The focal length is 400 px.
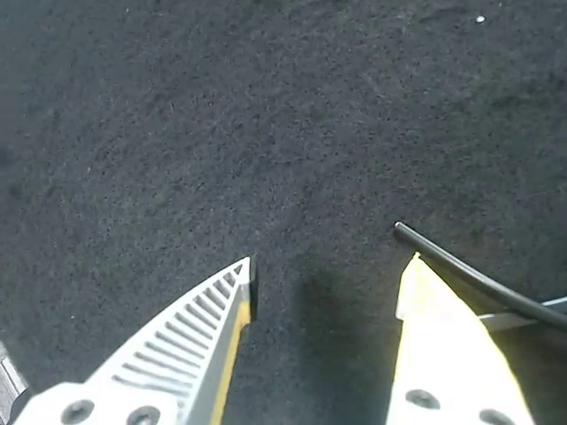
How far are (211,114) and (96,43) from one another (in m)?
0.06

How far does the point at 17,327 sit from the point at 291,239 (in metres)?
0.12

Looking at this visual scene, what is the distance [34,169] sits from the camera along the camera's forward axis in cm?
17.0

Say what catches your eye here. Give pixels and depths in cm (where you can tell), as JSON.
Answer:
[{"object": "thin black cable", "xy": [461, 270]}, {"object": "counter", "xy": [267, 116], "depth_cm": 14.6}]

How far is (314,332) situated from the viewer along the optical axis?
0.441 ft

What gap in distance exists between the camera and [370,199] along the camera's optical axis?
134 mm

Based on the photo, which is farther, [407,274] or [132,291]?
[132,291]

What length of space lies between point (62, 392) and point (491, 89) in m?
0.14

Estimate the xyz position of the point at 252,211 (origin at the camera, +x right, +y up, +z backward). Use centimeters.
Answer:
(-0.8, -0.1, -14.4)

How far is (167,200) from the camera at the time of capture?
15.3cm

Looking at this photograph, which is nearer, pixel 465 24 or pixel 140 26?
pixel 465 24

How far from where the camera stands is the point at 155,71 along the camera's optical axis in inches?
6.30

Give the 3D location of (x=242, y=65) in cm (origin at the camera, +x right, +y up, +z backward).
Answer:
(-1.2, 5.3, -15.1)

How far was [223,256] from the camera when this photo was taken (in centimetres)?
14.5

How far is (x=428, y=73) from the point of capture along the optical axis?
0.13 meters

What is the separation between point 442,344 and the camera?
0.293 feet

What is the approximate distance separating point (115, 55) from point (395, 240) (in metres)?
0.13
